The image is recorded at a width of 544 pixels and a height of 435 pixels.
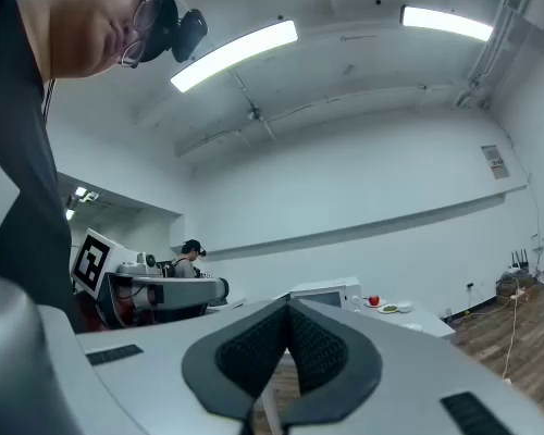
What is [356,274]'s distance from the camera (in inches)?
69.47

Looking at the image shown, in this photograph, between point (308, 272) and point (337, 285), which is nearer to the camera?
point (337, 285)

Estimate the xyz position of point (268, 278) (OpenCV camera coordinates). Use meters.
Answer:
(-0.063, 0.853, 2.205)

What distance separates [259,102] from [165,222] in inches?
113.88

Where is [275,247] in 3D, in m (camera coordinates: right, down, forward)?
(0.049, 0.414, 2.253)

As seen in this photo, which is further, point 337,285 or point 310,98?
point 310,98

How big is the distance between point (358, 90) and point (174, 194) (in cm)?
310.3

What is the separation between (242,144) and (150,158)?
4.768 ft

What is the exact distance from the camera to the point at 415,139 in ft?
5.346

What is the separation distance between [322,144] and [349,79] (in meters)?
0.975

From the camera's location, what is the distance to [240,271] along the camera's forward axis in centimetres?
239.1

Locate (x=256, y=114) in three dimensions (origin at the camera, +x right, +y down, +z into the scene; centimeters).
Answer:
(-21.9, -128.0, 188.0)

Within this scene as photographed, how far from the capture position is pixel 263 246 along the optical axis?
7.627 feet

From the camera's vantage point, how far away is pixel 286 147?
2.366 metres

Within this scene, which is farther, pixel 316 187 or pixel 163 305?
pixel 316 187

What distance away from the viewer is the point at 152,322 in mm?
169

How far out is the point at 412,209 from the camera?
4.973 feet

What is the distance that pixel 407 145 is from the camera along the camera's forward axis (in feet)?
5.462

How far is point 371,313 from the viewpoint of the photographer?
86.3cm

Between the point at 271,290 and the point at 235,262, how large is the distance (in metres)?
0.701

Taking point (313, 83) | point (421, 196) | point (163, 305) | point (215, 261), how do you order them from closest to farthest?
point (163, 305)
point (421, 196)
point (313, 83)
point (215, 261)

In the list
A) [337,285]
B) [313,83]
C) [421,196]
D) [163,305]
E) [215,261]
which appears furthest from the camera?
[215,261]

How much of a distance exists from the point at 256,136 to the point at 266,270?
79.87 inches
